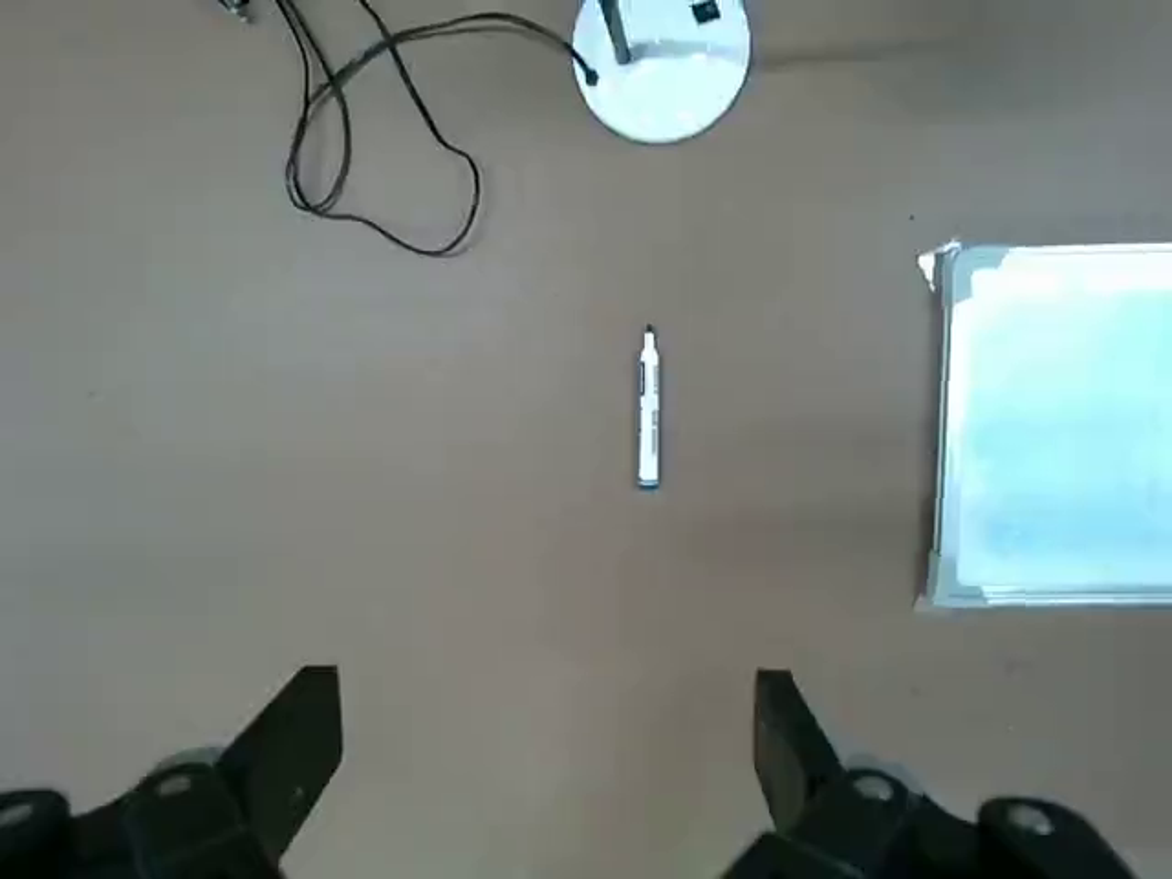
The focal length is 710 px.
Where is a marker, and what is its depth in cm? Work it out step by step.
Location: (647, 409)
Endpoints: (648, 325), (648, 489)
Size in pixels = 489 - 325 = 164 px
Actual size ≈ 13.8 cm
Distance from the camera = focal length · actual size / size in pixels = 710 · 13.8 / 164 = 59.7 cm
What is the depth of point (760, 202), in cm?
57.4
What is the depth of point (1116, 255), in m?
0.552
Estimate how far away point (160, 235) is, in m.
0.602
